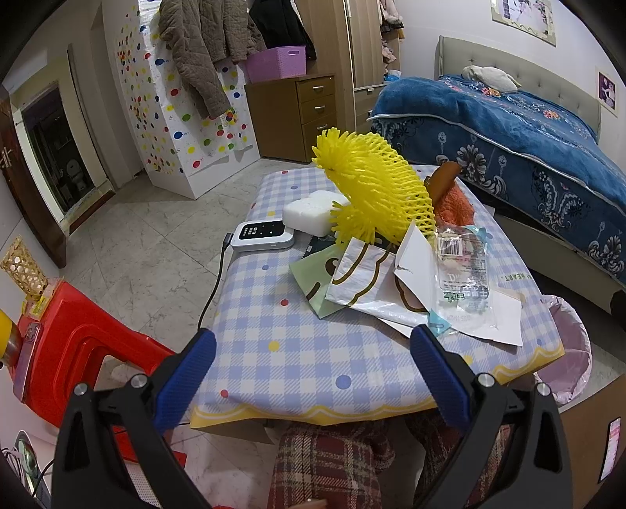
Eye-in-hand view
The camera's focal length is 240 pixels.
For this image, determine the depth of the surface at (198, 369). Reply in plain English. The distance between the lens and the surface at (198, 369) is 90 millimetres.
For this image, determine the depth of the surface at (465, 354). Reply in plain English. The distance between the lens and the surface at (465, 354) is 209 millimetres.
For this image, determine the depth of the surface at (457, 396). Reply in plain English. The distance between the lens and the surface at (457, 396) is 63 millimetres.
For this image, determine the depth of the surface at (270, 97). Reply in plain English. The distance between the lens and the surface at (270, 97) is 1264 millimetres.
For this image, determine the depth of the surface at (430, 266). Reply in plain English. The distance between the lens and the surface at (430, 266) is 257 millimetres.
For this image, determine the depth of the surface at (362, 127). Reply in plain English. The distance between the lens and the surface at (362, 127) is 1610 millimetres.
